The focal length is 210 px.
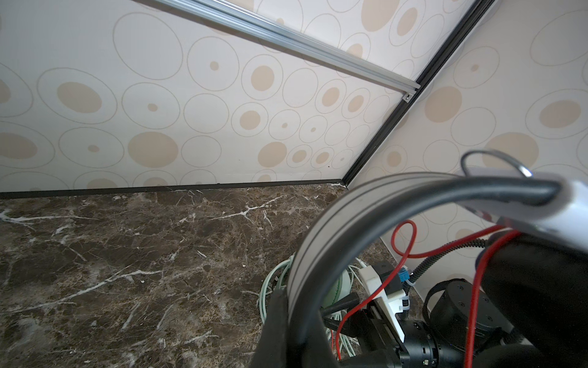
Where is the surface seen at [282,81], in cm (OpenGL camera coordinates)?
(-2.3, 24.1, -51.6)

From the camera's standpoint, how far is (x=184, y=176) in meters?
0.601

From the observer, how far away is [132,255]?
0.433m

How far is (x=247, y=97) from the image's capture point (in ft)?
1.681

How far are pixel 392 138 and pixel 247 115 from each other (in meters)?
0.574

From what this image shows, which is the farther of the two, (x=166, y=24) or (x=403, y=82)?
(x=403, y=82)

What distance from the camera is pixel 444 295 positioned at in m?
0.276

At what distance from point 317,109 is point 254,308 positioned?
1.731 ft

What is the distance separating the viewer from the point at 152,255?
0.448 m

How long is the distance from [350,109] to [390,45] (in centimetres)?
18.6

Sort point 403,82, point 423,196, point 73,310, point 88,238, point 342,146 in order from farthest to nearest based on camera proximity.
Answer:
point 342,146, point 403,82, point 88,238, point 73,310, point 423,196

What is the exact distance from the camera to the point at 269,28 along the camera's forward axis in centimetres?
39.1

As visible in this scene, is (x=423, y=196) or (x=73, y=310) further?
(x=73, y=310)

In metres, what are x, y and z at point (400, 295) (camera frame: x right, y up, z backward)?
(0.144, -0.138, -0.273)

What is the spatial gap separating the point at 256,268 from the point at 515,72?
0.814 m

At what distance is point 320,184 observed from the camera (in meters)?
0.854

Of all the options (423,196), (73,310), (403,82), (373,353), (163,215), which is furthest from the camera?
(403,82)

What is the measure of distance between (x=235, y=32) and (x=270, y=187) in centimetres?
43.7

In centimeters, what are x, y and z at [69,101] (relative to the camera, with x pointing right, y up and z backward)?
(-40.6, 14.1, -37.6)

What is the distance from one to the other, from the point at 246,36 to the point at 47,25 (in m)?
0.299

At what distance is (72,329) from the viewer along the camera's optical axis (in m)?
0.335

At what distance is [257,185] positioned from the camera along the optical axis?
708 mm

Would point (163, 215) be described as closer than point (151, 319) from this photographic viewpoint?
No
